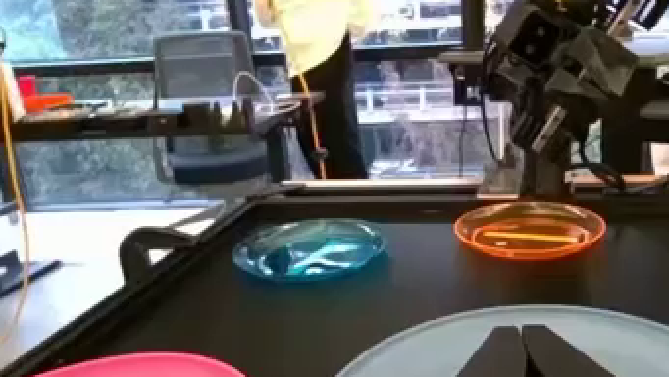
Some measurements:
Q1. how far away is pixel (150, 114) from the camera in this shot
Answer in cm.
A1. roughly 223.8cm

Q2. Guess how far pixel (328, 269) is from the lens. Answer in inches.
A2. roughly 24.0in

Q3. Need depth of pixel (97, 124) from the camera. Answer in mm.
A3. roughly 2283mm

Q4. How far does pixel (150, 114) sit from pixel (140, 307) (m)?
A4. roughly 1.741m

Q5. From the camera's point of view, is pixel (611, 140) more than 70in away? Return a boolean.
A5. false

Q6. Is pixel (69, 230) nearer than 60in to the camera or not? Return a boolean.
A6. false

